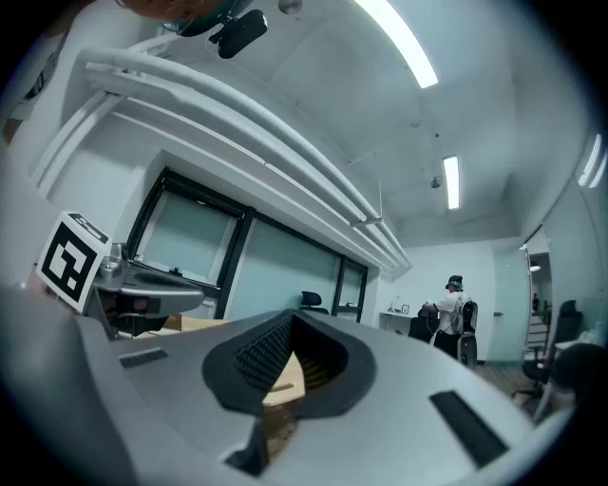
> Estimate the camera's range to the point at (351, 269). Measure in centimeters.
The camera sees the point at (351, 269) at a depth of 248.4 centimeters.
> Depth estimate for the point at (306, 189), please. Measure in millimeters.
Relative to the camera, the point at (306, 189) sits at a depth of 1308 millimeters.
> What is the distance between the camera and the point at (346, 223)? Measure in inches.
The point at (346, 223) appears at a camera distance of 68.0 inches.
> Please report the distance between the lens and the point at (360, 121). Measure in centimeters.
The z-distance from the camera to the point at (360, 121) is 143.5 centimeters.
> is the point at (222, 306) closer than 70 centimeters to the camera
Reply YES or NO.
NO
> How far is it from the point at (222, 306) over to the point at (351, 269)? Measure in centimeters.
The segment joining the point at (222, 306) and the point at (351, 269) has a length of 211.3 centimeters.
